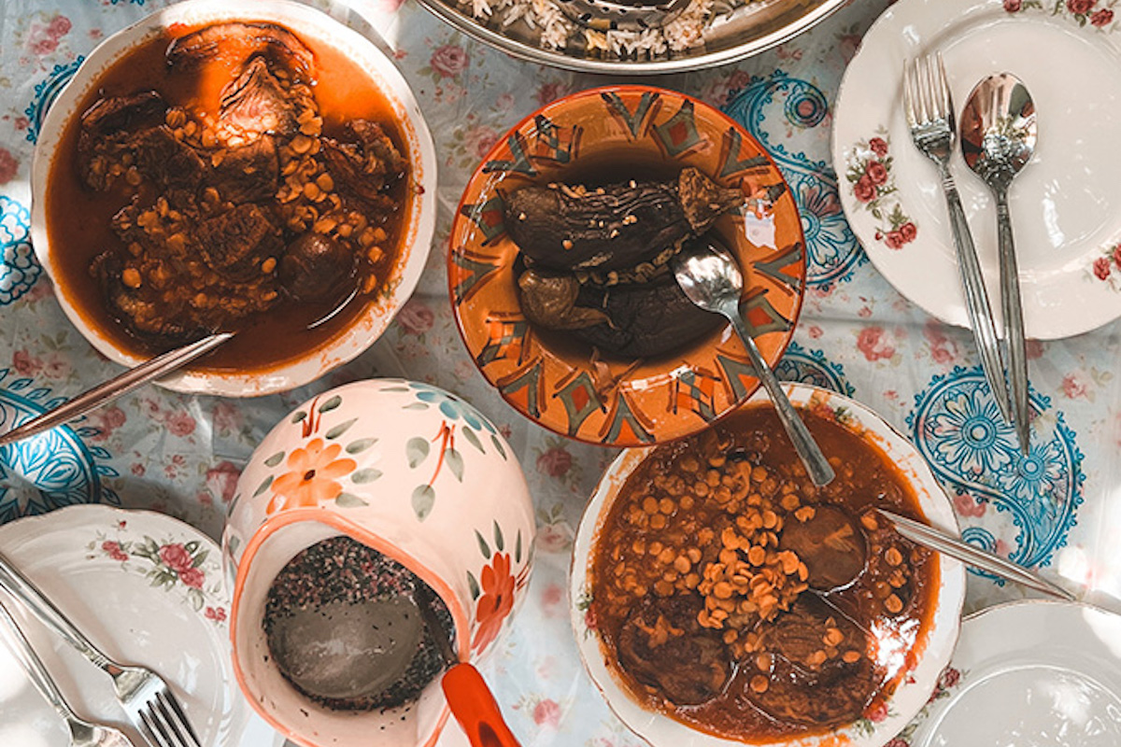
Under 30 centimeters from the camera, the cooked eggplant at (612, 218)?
no
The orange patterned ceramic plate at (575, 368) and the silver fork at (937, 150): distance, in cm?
23 centimeters
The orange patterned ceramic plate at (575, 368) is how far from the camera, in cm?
69 centimeters
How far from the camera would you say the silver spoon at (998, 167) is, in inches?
29 inches
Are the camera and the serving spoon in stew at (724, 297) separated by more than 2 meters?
no
